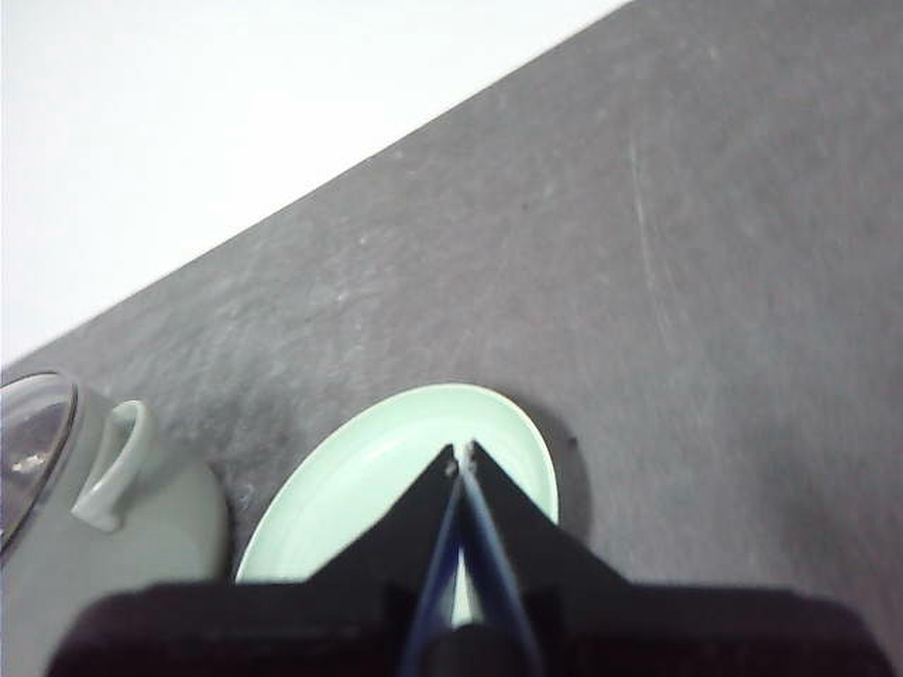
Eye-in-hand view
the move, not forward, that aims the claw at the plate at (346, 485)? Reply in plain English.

I'd say 7.3 cm left and 15.9 cm down.

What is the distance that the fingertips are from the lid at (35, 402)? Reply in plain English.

roughly 41.7 cm

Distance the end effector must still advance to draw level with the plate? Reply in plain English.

Roughly 22.3 cm ahead of the tips.

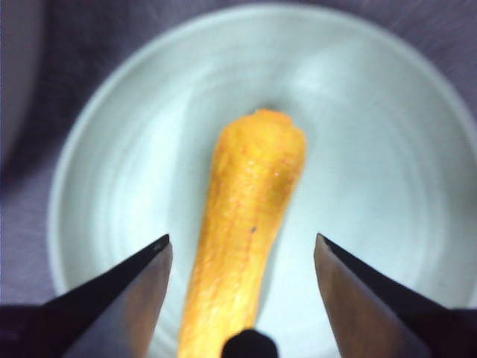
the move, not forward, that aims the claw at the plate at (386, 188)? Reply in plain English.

I'd say 7.4 cm right and 0.4 cm up.

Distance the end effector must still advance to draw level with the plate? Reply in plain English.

Roughly 4.6 cm ahead of the tips.

